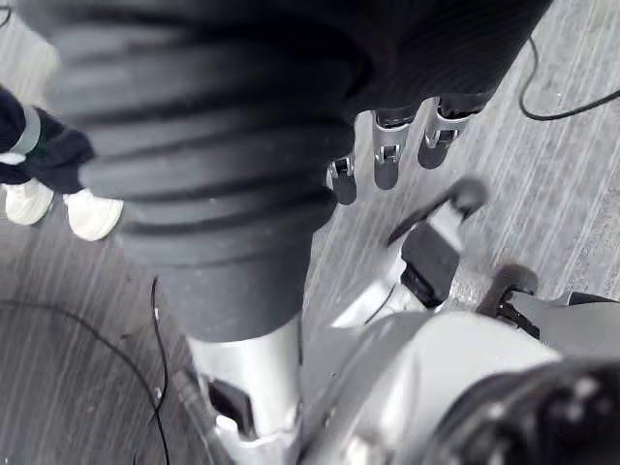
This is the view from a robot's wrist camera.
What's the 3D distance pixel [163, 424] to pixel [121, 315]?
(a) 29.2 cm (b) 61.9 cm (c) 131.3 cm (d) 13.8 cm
(a)
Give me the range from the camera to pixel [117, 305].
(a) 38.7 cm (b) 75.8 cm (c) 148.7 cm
(b)
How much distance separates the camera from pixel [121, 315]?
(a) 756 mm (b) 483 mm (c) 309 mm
(a)
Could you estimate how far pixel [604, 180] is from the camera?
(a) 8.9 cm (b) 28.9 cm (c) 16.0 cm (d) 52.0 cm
(d)
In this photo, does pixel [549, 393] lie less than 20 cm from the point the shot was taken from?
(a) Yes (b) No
(a)
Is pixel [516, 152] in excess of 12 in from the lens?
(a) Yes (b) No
(a)
